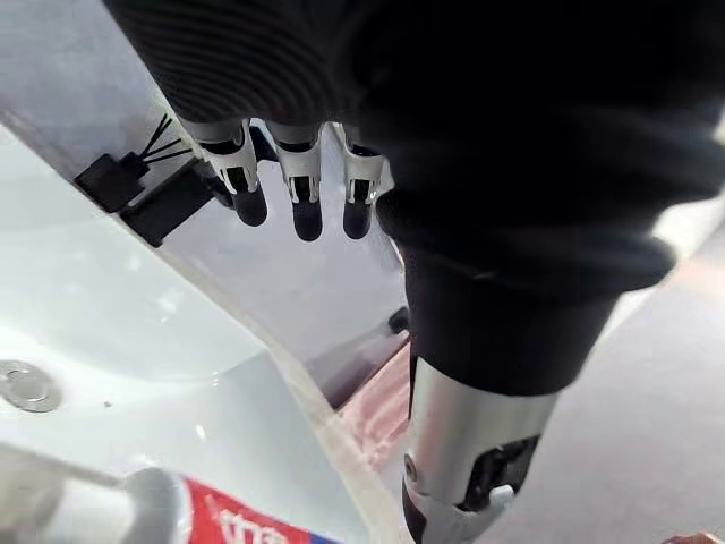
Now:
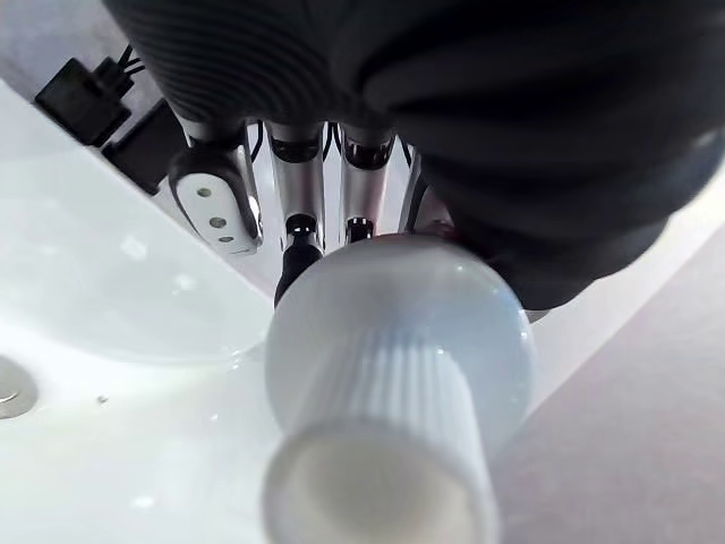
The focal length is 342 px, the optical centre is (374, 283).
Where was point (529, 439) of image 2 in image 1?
hidden
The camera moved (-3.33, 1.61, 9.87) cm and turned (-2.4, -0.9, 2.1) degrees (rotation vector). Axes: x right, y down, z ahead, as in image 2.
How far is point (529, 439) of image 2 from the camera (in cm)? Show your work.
In image 1: hidden, so can't triangulate
Depth ≈ 85.3 cm
